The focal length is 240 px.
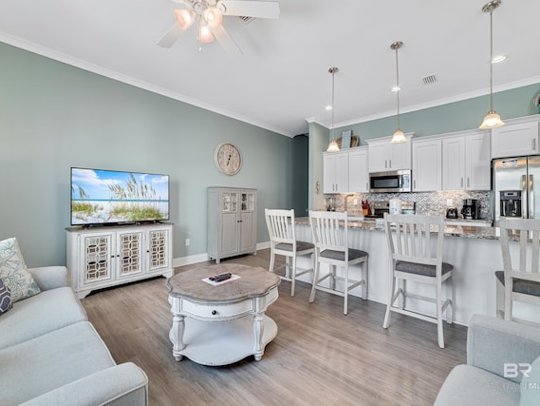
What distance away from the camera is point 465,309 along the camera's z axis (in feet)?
7.63

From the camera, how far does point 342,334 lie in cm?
216

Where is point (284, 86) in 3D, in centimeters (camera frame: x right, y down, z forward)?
(22, -183, 379)

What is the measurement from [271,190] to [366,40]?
12.4 feet

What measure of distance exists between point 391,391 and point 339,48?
3.27 m

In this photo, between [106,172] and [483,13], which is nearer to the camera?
[483,13]

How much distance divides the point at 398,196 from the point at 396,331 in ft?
10.8

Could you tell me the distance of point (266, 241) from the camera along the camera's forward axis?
5871 mm

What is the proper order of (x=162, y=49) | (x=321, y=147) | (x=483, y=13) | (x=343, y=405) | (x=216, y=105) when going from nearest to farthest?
(x=343, y=405) → (x=483, y=13) → (x=162, y=49) → (x=216, y=105) → (x=321, y=147)

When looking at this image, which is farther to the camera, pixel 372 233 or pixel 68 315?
pixel 372 233

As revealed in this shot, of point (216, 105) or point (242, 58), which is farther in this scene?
point (216, 105)

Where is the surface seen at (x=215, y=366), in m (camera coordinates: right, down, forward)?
(-0.39, 1.16, 1.71)

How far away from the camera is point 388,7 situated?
7.39ft

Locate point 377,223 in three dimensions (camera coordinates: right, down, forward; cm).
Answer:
(132, 26, 301)

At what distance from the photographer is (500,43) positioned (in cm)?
280

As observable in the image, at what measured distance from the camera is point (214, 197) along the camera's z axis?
4.43m

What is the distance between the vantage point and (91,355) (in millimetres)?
1119

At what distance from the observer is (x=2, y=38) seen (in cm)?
258

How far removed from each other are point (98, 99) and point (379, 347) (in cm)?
436

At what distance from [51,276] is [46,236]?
143cm

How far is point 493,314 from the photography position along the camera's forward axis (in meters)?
2.19

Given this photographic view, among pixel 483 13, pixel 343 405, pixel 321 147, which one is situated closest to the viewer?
pixel 343 405

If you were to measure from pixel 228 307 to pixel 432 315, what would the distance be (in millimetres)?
2129
